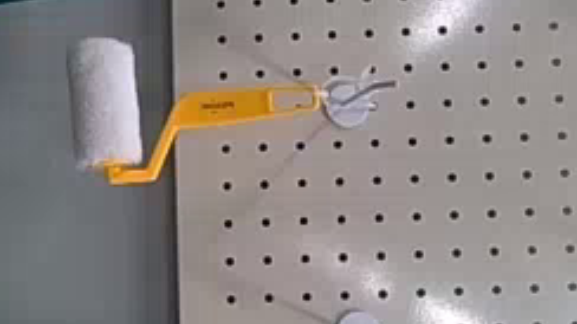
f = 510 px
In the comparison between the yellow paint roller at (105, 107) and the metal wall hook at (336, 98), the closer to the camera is the yellow paint roller.
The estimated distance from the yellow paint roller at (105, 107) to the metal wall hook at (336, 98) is 7 in.
